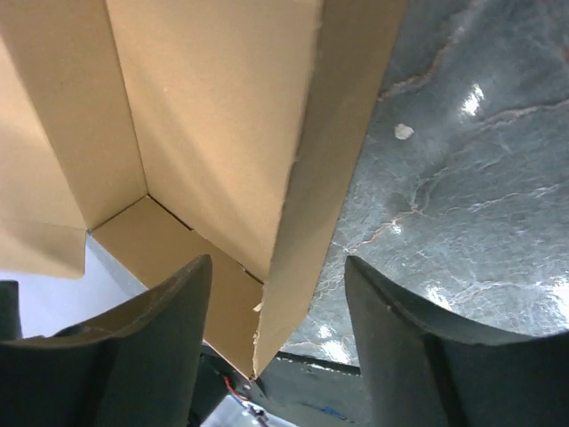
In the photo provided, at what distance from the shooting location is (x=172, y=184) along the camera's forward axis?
0.279m

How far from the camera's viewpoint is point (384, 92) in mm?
132

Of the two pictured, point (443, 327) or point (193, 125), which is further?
point (193, 125)

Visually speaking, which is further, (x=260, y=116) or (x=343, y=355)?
(x=343, y=355)

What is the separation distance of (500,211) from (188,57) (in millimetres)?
166

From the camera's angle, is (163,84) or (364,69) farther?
(163,84)

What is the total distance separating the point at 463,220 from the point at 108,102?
0.232m

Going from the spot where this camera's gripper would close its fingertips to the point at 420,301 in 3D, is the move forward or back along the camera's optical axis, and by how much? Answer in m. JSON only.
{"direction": "back", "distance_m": 0.056}

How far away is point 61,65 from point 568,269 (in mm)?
272

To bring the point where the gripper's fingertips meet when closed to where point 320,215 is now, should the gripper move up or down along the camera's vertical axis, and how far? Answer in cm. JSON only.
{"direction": "up", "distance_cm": 2.0}

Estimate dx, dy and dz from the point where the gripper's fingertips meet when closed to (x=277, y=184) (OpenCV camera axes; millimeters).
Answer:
(-1, -37, 47)

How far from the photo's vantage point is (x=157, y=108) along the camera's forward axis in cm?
23.3

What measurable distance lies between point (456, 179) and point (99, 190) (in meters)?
0.252

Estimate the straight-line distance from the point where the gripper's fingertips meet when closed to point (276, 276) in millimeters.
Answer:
7

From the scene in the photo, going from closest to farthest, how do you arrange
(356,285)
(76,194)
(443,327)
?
1. (443,327)
2. (356,285)
3. (76,194)

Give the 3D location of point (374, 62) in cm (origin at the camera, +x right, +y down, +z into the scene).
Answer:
(3.1, -5.2, 11.7)

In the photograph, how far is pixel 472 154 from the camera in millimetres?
124

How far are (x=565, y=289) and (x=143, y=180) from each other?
11.51 inches

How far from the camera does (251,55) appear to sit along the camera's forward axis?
0.159m

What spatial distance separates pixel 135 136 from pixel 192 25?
0.128 m

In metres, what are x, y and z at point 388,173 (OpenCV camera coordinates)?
(0.045, -0.018, 0.150)

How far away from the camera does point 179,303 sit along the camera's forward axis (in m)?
0.099

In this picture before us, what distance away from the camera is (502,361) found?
0.045 metres

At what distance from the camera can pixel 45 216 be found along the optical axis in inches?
10.92

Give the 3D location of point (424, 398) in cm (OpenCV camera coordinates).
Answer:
(2.7, 3.5, 6.6)

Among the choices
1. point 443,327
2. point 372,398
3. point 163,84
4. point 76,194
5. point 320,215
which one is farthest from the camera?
point 76,194

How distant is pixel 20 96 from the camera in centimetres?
20.2
